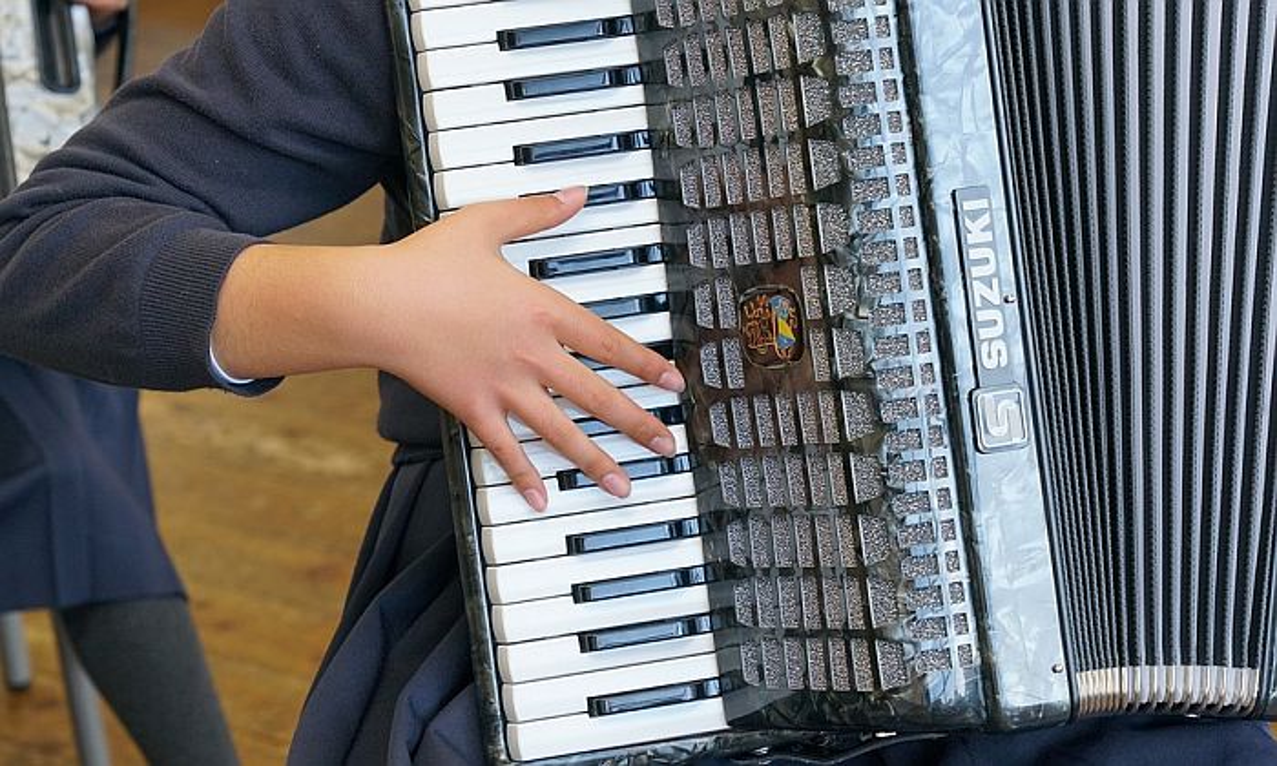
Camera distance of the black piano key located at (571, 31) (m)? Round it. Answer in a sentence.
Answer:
Measured from the camera, the black piano key located at (571, 31) is 1.4 m away.
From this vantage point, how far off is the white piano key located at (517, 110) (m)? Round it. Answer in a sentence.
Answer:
The white piano key located at (517, 110) sits 1.4 m from the camera.
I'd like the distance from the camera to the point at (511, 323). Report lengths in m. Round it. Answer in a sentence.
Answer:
In camera coordinates, the point at (511, 323) has a depth of 1.4 m.
